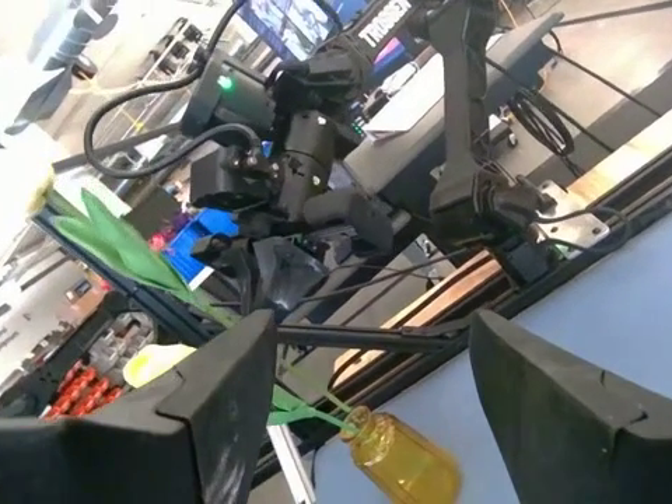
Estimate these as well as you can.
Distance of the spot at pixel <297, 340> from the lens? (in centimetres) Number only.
55.7
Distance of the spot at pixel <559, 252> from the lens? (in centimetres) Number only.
49.5
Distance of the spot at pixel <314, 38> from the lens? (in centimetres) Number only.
104.3
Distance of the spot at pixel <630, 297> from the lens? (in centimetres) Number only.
42.4
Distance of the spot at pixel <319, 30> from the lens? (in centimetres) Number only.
103.5
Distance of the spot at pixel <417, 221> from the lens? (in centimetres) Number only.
88.4
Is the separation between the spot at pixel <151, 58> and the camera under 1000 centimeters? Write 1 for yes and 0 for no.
1
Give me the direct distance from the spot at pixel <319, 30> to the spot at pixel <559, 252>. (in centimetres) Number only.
79.5
